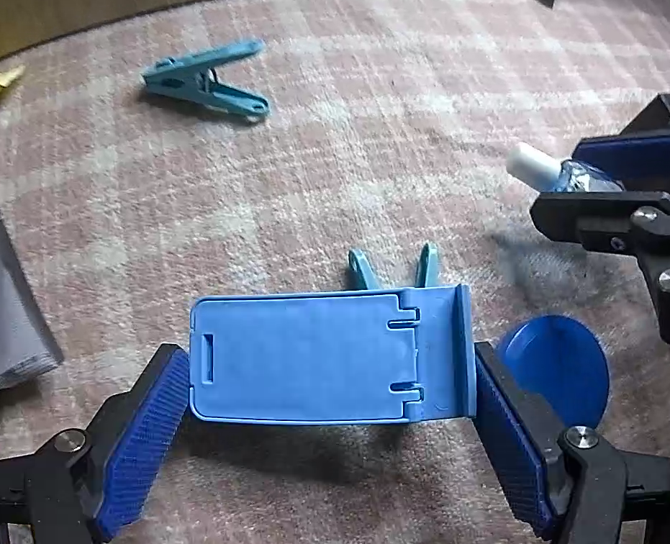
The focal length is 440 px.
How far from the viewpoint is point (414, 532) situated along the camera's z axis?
127 millimetres

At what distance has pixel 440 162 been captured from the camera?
0.562ft

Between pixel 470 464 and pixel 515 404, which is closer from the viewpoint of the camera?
pixel 515 404

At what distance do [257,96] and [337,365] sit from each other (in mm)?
114

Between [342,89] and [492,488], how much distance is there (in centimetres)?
16.7

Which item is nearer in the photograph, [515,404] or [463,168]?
[515,404]

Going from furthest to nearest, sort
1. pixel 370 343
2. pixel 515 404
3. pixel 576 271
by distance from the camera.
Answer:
pixel 576 271, pixel 370 343, pixel 515 404

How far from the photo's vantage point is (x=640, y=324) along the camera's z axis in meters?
0.16

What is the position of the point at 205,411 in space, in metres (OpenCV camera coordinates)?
(-0.035, 0.039, 0.114)

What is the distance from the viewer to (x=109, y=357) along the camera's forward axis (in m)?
0.13

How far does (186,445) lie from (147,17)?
0.635ft

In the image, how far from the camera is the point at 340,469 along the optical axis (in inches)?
5.19

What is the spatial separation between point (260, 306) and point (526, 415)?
0.07m

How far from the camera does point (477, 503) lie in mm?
132

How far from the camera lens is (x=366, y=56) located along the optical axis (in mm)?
185

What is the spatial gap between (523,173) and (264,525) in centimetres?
14.7

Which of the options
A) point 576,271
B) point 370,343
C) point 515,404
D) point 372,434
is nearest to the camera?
point 515,404

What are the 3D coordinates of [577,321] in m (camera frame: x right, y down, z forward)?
(0.087, 0.019, 0.142)

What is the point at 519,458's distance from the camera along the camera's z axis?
0.08 m

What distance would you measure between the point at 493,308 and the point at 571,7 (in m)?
0.23

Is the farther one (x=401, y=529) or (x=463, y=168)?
(x=463, y=168)

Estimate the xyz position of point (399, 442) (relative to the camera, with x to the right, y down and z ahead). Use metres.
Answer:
(0.021, 0.056, 0.137)

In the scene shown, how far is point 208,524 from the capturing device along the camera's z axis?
12.1 cm
